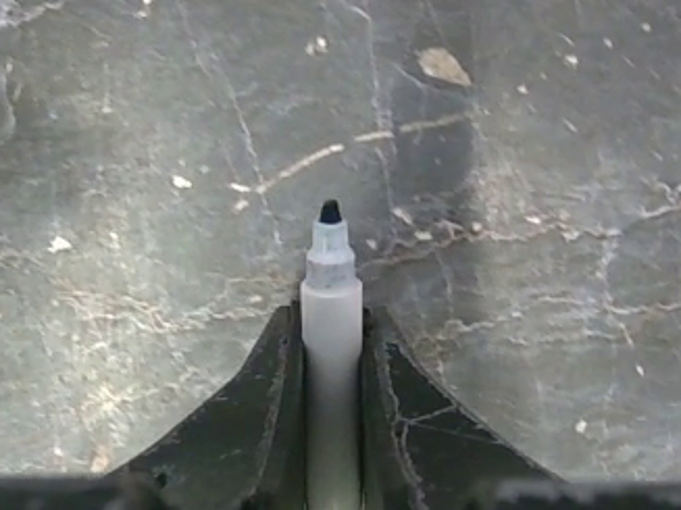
1. What's the distance to the bare pen barrel at (336, 429) from the camera position in inches? Digits only.
5.1
2. What's the distance to the spot at pixel (267, 248) from the camera position in inches? Digits only.
5.9
3. What's the distance to the spot at pixel (307, 159) from the camera position in inches? Digits only.
5.7
4. What's the distance to the spot at pixel (313, 492) from the camera position in inches? Digits only.
5.2
5. What's the distance to the spot at pixel (592, 107) from the camera position in inches? Digits only.
5.5
